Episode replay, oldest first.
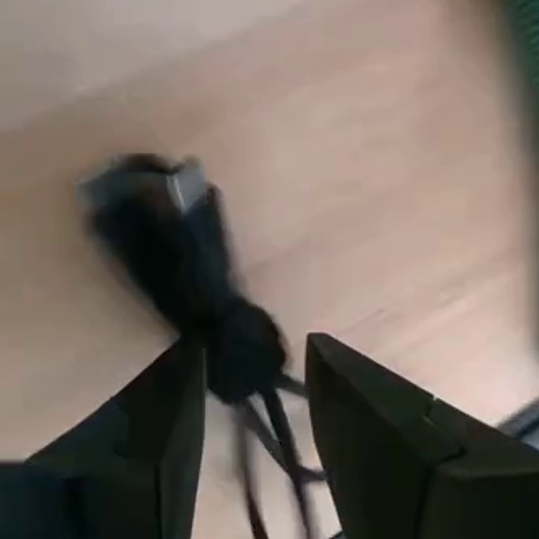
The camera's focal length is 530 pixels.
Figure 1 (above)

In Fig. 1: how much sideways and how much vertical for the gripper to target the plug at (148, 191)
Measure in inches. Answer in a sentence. The in-plane displacement between the gripper axis and the plug at (148, 191) amounts to 0.9 in to the left and 1.3 in up.
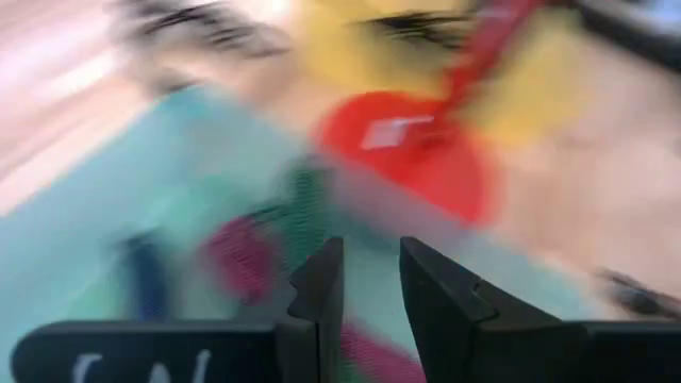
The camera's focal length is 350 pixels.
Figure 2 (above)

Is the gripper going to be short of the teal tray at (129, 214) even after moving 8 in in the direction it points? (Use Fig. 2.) No
